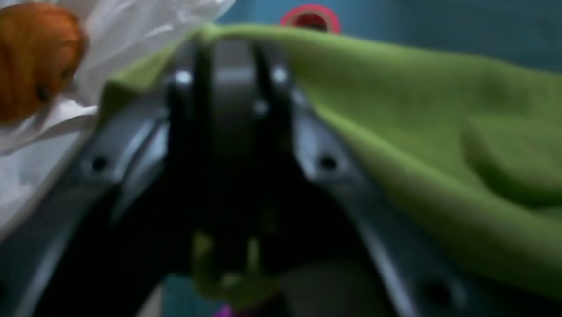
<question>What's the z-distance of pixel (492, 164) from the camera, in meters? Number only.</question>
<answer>0.300</answer>
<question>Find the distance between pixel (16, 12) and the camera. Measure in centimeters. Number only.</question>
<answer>38.1</answer>
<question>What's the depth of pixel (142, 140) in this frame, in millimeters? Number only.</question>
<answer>89</answer>
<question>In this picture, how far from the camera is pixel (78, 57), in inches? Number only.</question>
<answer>15.4</answer>
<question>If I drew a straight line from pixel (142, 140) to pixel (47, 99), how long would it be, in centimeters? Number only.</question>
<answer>33.4</answer>
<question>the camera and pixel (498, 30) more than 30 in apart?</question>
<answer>No</answer>
